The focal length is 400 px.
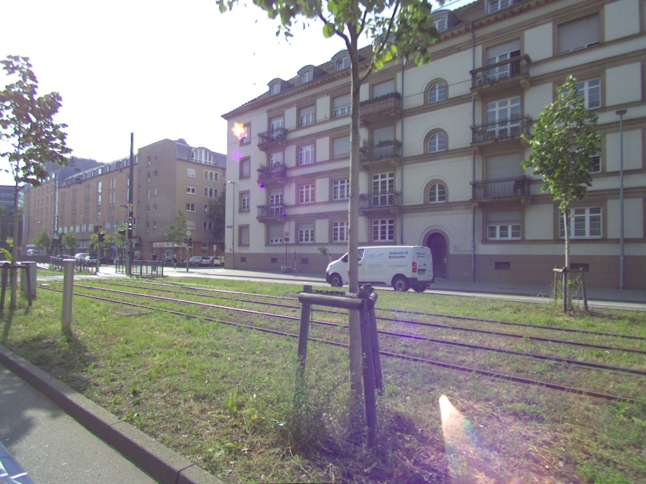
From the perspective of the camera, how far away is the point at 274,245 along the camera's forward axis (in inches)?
1390

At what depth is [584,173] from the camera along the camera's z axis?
10.4m

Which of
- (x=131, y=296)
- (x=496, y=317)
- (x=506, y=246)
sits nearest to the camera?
(x=496, y=317)

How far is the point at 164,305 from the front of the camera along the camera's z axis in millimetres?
11909

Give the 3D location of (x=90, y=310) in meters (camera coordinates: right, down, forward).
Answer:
(-6.04, 1.73, 10.21)

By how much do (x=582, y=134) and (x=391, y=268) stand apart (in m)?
7.83

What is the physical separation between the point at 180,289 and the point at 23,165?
8.78 m

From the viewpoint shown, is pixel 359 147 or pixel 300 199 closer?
pixel 359 147

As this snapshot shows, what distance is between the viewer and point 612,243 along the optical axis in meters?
19.9

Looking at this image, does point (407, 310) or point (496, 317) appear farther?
point (407, 310)

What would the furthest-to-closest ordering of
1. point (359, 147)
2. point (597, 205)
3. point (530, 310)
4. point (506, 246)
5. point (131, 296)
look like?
point (506, 246) > point (597, 205) > point (131, 296) > point (530, 310) > point (359, 147)

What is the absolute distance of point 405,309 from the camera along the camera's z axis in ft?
38.6

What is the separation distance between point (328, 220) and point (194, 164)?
4014 cm

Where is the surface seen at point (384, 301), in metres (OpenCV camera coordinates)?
(2.05, 1.91, 13.51)

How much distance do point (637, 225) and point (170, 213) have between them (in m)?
57.3

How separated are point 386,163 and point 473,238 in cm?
751

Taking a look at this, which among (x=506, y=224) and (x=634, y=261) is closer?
(x=634, y=261)

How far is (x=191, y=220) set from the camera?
63177 millimetres

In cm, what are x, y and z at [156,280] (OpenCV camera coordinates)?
(-1016, 229, 2414)

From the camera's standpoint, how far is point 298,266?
33140 mm

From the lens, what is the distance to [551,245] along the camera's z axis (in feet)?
70.9

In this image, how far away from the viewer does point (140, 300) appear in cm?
1287

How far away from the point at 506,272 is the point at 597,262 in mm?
4197
